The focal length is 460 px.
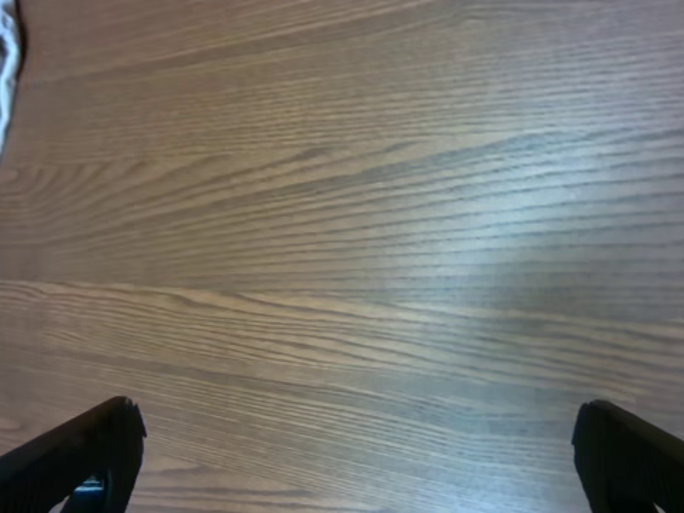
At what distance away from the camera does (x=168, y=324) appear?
43.9cm

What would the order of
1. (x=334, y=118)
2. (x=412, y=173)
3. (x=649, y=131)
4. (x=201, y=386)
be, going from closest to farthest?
(x=649, y=131) → (x=412, y=173) → (x=334, y=118) → (x=201, y=386)

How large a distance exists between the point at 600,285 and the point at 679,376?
0.234 feet

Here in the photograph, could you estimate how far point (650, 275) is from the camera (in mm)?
281

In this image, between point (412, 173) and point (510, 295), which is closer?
point (510, 295)

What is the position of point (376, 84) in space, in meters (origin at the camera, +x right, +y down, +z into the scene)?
(0.027, -0.130, 0.347)

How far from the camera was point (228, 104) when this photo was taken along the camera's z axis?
1.316ft

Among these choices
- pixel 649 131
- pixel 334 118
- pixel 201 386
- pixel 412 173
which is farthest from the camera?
pixel 201 386

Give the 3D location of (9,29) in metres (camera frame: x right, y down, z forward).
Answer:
(-0.343, -0.235, 0.483)

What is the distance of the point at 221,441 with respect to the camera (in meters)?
0.422

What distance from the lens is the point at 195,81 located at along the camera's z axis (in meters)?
0.414

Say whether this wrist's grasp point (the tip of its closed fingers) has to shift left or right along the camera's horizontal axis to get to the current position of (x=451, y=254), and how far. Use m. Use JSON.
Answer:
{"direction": "right", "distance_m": 0.076}

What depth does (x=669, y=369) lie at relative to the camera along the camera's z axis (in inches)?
11.01

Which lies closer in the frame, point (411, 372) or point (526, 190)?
point (526, 190)

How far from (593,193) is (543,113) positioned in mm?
62

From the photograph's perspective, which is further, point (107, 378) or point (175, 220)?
point (107, 378)

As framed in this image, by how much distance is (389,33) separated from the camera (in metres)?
0.341

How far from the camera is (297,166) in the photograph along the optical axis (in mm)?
377

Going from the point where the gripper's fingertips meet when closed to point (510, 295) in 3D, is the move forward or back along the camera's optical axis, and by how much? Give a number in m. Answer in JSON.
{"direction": "forward", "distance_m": 0.221}

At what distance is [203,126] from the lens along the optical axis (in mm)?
413

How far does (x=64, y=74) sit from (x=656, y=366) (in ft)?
1.904

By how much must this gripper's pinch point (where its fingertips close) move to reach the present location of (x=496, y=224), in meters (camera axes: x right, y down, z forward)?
(0.104, -0.057, 0.222)

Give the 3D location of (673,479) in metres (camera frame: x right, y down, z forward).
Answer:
(0.049, 0.033, 0.065)

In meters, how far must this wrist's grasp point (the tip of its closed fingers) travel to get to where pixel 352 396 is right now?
0.283

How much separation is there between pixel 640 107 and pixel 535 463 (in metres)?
0.245

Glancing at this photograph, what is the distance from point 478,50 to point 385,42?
0.229ft

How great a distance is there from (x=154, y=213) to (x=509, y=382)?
342 millimetres
